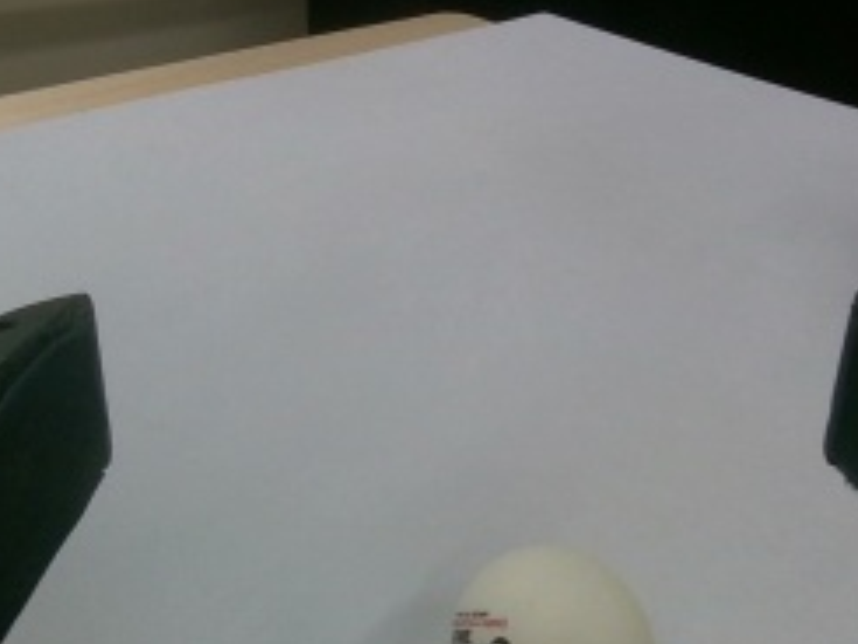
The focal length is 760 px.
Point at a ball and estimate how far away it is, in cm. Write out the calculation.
Location: (551, 628)
Edge pixels: (453, 619), (646, 619)
Size in pixels = 646 - 453 = 193 px
Actual size: about 3.7 cm
Depth = focal length * actual size / size in pixels = 760 * 3.7 / 193 = 14.6 cm
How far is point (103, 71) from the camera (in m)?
1.55
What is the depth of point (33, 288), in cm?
27.5
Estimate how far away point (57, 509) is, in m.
0.07
